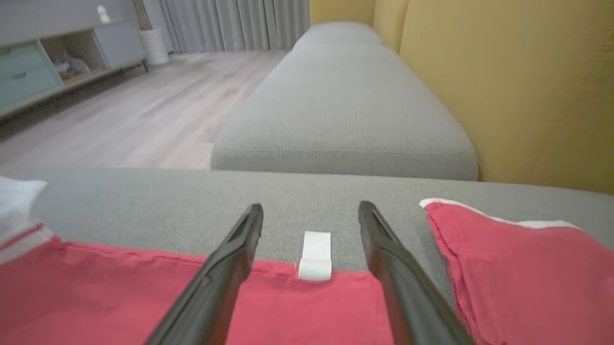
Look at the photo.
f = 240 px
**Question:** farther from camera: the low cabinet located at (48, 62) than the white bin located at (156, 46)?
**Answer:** no

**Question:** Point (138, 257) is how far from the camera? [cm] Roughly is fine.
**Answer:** 20 cm

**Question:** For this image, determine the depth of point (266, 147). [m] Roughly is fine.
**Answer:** 0.47 m

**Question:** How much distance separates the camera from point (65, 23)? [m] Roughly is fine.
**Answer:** 1.90 m

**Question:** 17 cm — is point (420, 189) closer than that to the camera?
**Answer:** no

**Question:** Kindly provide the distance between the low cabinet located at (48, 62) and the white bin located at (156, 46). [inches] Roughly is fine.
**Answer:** 50 in

